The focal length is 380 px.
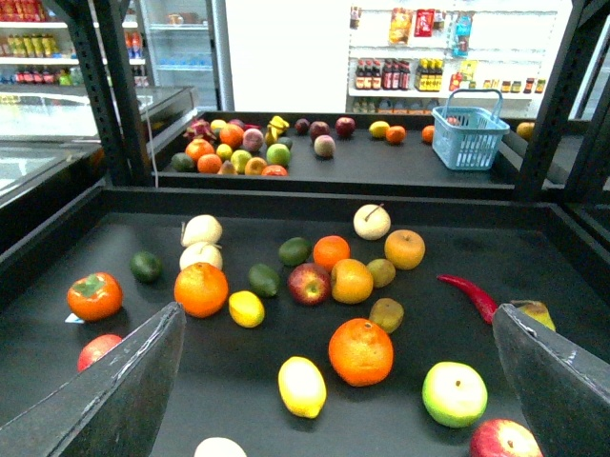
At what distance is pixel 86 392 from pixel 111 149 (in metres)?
1.132

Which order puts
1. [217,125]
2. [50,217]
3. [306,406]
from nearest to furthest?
[306,406] → [50,217] → [217,125]

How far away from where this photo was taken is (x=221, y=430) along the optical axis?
52.4cm

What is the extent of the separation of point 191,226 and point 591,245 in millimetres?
903

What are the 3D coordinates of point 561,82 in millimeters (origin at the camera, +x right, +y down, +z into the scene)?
(585, -344, 856)

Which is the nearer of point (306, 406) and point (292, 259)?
point (306, 406)

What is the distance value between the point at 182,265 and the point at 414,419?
0.514m

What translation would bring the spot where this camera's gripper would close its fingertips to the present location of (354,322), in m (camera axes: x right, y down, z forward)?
(0.069, 0.118, 0.499)

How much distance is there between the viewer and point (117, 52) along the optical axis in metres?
0.928

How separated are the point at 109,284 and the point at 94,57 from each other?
58.1 cm

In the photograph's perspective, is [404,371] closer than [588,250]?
Yes

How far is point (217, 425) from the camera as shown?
0.533m

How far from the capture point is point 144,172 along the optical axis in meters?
1.116

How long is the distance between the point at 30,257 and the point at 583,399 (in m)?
0.948

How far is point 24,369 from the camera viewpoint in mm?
608

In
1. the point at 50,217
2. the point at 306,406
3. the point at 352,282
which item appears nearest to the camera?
the point at 306,406

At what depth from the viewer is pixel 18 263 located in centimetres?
75.0

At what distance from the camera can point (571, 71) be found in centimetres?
84.0

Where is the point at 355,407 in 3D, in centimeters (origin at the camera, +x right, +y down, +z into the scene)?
(7.3, 25.5, 55.4)

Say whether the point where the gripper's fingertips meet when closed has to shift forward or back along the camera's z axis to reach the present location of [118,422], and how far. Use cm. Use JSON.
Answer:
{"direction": "back", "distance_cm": 2.9}

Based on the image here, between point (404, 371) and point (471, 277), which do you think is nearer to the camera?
point (404, 371)

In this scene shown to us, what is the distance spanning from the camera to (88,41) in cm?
88.2

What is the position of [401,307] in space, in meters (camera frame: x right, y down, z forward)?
(0.177, 0.137, 0.697)

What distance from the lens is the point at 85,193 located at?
1028 millimetres

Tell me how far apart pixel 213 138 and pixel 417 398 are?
1.433 metres

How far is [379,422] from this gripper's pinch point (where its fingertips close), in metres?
0.505

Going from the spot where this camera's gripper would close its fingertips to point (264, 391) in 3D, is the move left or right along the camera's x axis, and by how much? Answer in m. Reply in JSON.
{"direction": "left", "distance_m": 0.070}
